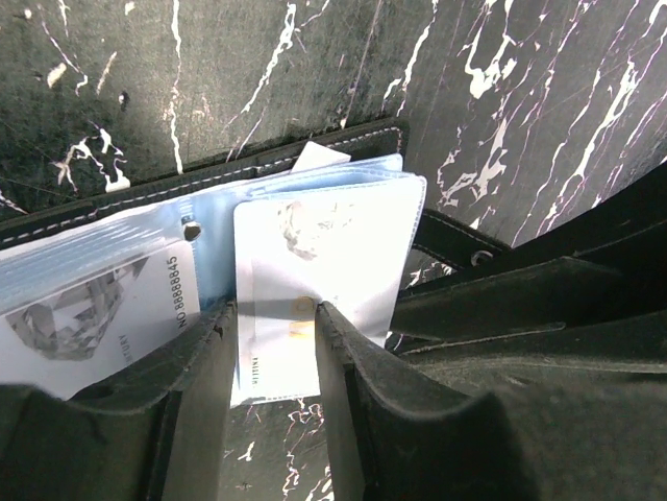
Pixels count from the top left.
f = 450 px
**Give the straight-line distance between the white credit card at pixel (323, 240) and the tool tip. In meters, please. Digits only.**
0.031

